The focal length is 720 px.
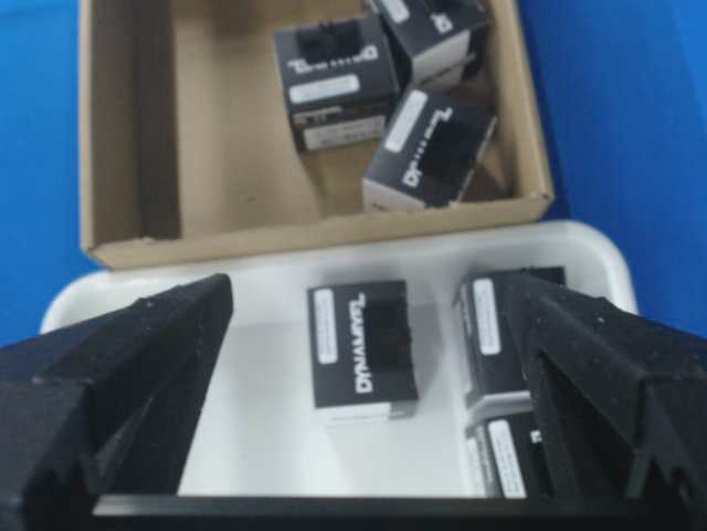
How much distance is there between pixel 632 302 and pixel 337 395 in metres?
0.151

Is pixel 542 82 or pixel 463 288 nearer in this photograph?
pixel 463 288

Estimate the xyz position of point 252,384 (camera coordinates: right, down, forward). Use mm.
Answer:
(-51, 57, 377)

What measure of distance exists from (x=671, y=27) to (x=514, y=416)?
0.861ft

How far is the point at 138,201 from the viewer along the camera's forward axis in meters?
0.407

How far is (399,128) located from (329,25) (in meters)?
0.069

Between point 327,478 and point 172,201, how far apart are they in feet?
0.579

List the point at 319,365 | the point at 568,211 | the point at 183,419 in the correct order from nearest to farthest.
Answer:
the point at 183,419 → the point at 319,365 → the point at 568,211

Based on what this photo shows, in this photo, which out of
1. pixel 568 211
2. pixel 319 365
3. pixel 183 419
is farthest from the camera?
pixel 568 211

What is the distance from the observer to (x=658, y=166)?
0.402 m

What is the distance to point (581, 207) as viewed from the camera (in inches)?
15.65

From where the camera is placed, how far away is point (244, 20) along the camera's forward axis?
44.0cm

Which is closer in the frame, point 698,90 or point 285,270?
point 285,270

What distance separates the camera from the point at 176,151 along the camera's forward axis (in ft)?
1.372

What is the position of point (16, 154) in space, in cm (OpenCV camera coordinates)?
(-19.5, -7.1, 41.9)

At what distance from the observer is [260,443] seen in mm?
369

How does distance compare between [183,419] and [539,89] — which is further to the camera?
[539,89]

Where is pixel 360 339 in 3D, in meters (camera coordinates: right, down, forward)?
(0.005, 0.029, 0.325)

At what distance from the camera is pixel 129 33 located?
0.430m

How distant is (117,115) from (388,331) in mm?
193

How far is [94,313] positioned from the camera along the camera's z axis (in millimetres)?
365

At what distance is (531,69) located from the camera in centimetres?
42.2

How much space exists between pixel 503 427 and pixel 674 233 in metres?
0.159
